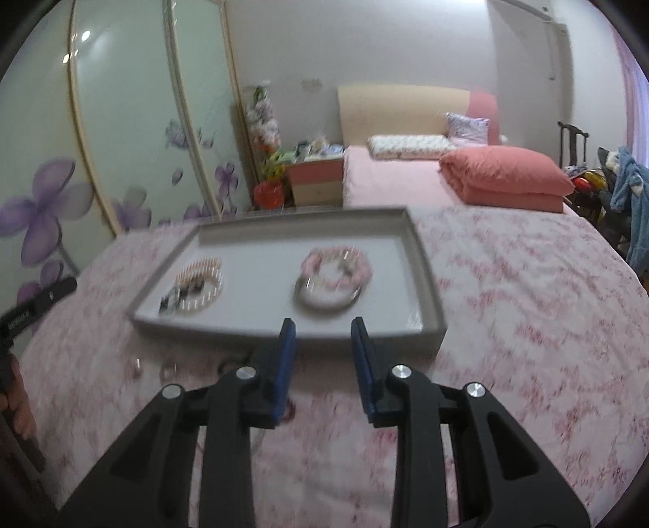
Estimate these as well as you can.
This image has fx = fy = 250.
Is the distance from the camera to point x=451, y=142 smaller than the distance from the camera to point x=345, y=429?
[A] Yes [B] No

[B]

Tell me the distance from the viewpoint to point x=457, y=367.
[A] 36 mm [B] 78 mm [C] 168 mm

[C]

Roughly how far is point x=457, y=367 from point x=196, y=291 in the actual scene?
[A] 569 mm [B] 290 mm

[B]

